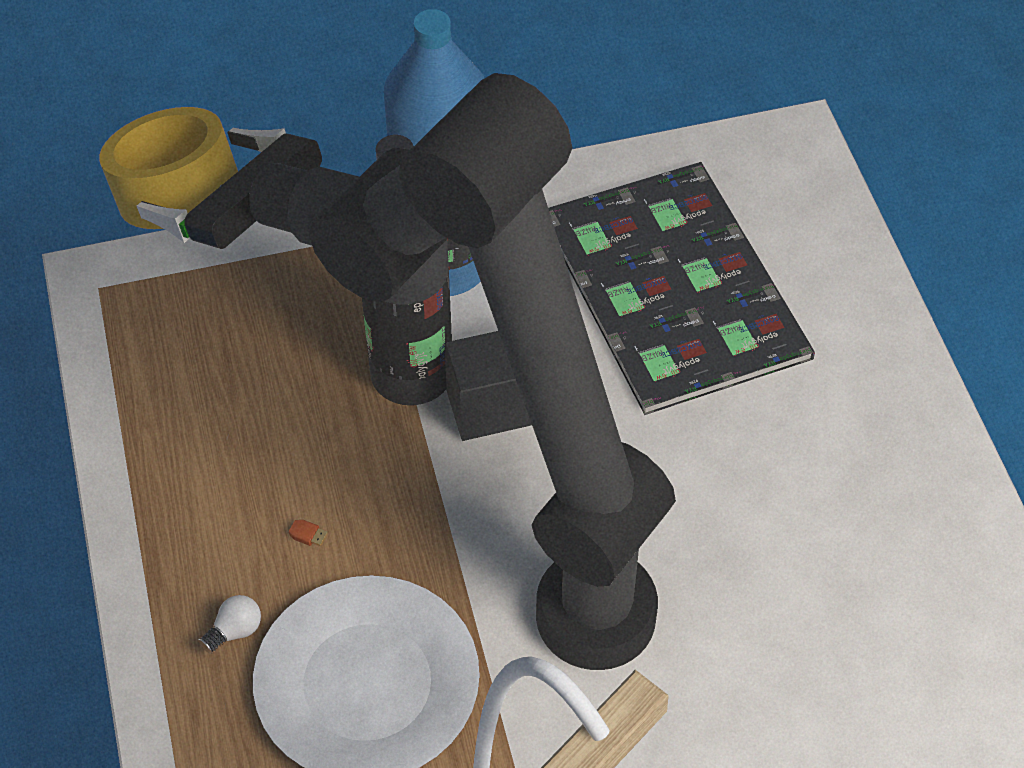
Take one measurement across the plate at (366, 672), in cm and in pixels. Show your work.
Real size ~ 18.3 cm
Edges: (253, 672), (478, 672)
Size in pixels = 478 - 253 = 225 px
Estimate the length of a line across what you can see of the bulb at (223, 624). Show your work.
Real size ~ 4.9 cm
Edges: (204, 634), (257, 607)
Size in pixels = sqrt((257 - 204)**2 + (634 - 607)**2) = 59 px
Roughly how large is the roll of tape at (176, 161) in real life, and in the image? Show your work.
Real size ~ 9.6 cm
Edges: (111, 188), (227, 142)
Size in pixels = sqrt((227 - 111)**2 + (188 - 142)**2) = 125 px
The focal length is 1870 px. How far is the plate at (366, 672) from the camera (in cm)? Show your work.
Distance = focal length * real size / size in pixels = 1870 * 18.3 / 225 = 152.1 cm
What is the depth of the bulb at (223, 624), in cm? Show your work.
Distance = focal length * real size / size in pixels = 1870 * 4.9 / 59 = 155.3 cm
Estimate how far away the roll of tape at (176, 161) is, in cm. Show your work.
Distance = focal length * real size / size in pixels = 1870 * 9.6 / 125 = 143.6 cm
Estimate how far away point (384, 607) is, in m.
1.563
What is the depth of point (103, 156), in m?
1.461
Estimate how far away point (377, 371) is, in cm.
167.0
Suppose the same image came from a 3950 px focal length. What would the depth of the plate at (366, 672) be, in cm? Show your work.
Distance = focal length * real size / size in pixels = 3950 * 18.3 / 225 = 321.3 cm
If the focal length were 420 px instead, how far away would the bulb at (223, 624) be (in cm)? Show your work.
Distance = focal length * real size / size in pixels = 420 * 4.9 / 59 = 34.9 cm
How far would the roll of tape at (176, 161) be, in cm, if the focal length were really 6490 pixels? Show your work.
Distance = focal length * real size / size in pixels = 6490 * 9.6 / 125 = 498.4 cm
